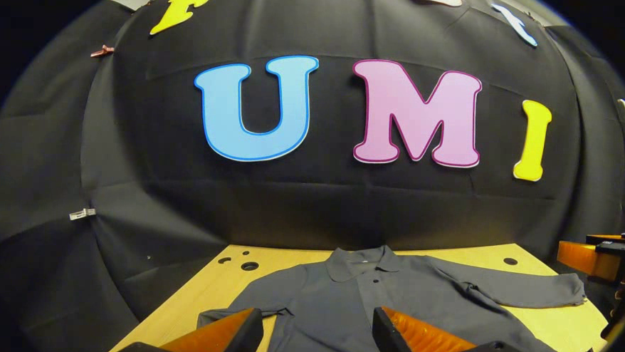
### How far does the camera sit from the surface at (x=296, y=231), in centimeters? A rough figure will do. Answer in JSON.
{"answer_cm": 67}

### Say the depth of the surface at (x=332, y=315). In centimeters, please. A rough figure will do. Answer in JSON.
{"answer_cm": 37}

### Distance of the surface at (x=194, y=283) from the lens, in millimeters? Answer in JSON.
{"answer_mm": 491}

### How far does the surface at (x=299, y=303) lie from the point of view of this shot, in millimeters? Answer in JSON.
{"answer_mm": 416}

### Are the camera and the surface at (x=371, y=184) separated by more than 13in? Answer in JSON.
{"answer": true}

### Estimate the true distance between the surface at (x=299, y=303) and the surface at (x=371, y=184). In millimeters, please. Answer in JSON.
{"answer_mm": 382}

